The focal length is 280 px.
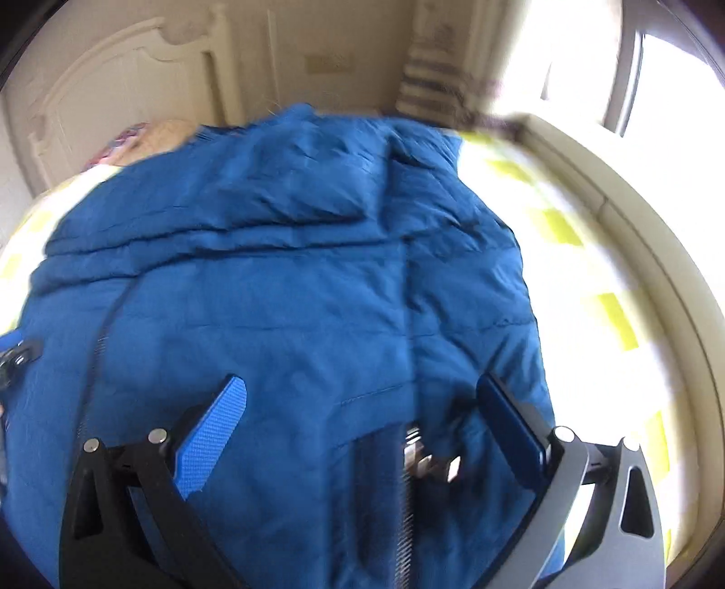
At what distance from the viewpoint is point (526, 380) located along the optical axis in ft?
0.337

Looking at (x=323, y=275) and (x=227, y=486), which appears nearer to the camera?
(x=227, y=486)

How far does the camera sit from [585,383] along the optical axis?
0.121m

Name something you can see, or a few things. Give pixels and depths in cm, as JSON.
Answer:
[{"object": "jacket", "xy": [295, 281], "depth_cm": 14.0}]

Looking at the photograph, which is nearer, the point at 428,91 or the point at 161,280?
the point at 161,280

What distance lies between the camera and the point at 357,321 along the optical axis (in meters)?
0.126

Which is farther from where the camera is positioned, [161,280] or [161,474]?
[161,280]

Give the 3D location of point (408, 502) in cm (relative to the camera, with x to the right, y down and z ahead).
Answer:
(1.8, 7.5, 8.3)

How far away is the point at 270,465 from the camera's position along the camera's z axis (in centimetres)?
9.1

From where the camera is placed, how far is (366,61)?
0.735 m

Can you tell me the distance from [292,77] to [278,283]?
1.044 metres

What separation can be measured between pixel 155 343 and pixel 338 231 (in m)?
0.121

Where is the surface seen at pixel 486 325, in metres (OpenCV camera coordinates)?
(0.057, 0.012, 0.119)

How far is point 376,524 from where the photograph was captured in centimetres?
7.6

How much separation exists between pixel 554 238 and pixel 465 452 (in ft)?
0.705

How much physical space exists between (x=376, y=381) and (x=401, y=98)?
0.857 metres

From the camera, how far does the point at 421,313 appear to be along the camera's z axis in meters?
0.125

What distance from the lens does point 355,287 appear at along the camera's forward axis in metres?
0.136
